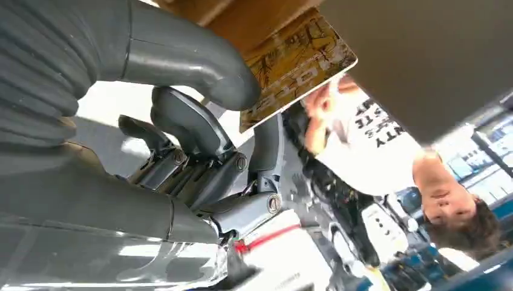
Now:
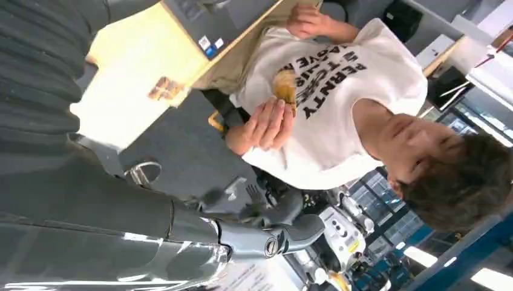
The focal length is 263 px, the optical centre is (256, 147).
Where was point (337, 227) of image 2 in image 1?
[380, 225]
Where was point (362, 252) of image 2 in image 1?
[403, 252]
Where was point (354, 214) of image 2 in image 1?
[398, 213]
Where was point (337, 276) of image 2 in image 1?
[375, 271]
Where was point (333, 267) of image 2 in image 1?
[372, 263]
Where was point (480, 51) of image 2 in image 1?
out of view
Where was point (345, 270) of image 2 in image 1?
[384, 267]
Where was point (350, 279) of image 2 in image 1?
[387, 275]
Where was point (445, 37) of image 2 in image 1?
out of view
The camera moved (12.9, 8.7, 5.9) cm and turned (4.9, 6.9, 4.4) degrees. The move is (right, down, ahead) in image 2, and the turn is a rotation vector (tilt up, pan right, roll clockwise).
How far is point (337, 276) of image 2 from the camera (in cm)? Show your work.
Match in image 1: (375, 271)
Lens distortion: small
Corrected for the turn = (375, 271) rotated by (-4.9, -6.9, -4.4) degrees = (353, 284)
Parallax in x = 353 - 337 = 16 px
Pixels from centre = 353 - 256 = 97 px
Depth = (focal length * move right - pixels from centre * move ahead) / parallax = (263 * 12.9 - 97 * 5.9) / 16 = (3392.7 - 572.3) / 16 = 2820.4 / 16 = 176.3 cm
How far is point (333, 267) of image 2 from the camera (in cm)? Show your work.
Match in image 1: (372, 263)
Lens distortion: small
Corrected for the turn = (372, 263) rotated by (-4.9, -6.9, -4.4) degrees = (349, 277)
Parallax in x = 349 - 333 = 16 px
Pixels from centre = 349 - 256 = 93 px
Depth = (focal length * move right - pixels from centre * move ahead) / parallax = (263 * 12.9 - 93 * 5.9) / 16 = (3392.7 - 548.7) / 16 = 2844 / 16 = 177.8 cm
